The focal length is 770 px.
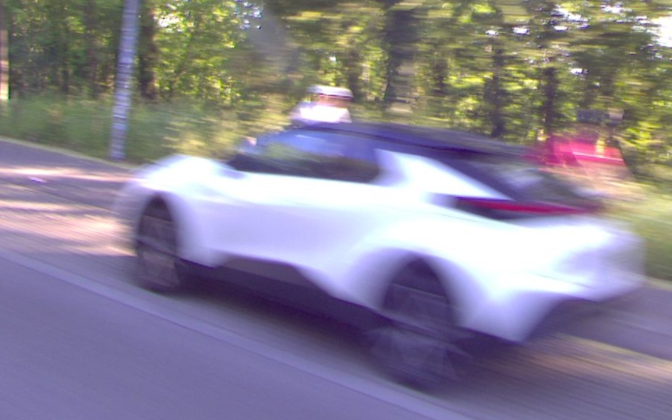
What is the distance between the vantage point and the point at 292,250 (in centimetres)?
549

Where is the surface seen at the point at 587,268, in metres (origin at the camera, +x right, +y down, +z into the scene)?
(1.57, 0.36, 4.69)

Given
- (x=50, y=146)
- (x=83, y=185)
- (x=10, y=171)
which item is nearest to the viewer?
(x=83, y=185)

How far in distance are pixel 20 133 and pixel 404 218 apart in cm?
1454

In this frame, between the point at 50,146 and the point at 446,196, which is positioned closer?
the point at 446,196

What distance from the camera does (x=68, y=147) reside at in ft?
54.6

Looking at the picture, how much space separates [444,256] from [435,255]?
0.21 feet

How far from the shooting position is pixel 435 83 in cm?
2449

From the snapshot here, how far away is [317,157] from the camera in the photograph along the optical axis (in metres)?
5.57

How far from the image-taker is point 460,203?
4706mm

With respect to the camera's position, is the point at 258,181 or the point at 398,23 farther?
the point at 398,23

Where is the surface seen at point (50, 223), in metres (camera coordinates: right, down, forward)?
(-3.20, 0.12, 9.36)

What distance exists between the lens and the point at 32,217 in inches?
378

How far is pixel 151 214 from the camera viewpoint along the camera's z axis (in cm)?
660

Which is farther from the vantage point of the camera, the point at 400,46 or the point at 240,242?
the point at 400,46

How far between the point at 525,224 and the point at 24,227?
6377 millimetres

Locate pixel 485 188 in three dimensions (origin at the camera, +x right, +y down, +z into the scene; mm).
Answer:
(944, -123, 4760)

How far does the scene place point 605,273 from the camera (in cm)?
492

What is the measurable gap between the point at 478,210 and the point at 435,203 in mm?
289

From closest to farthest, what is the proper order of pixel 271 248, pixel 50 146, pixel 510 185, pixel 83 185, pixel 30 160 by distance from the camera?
1. pixel 510 185
2. pixel 271 248
3. pixel 83 185
4. pixel 30 160
5. pixel 50 146

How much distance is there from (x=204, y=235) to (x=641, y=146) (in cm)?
2455

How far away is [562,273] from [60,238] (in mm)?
5776

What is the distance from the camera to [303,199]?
5.48 meters
